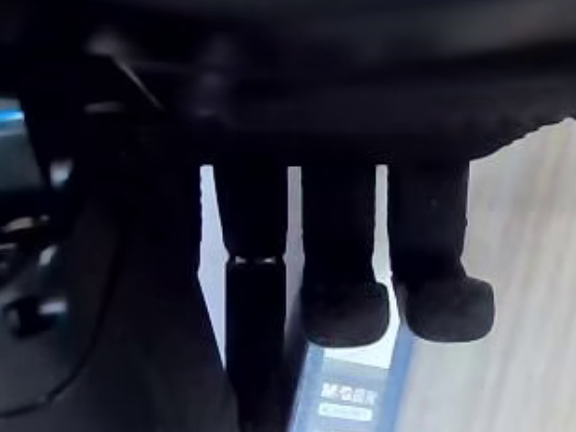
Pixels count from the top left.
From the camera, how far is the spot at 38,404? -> ~4.4 cm
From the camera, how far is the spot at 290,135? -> ~7.5 cm
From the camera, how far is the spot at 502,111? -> ~7.0 cm
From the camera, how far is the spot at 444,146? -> ~8.5 cm
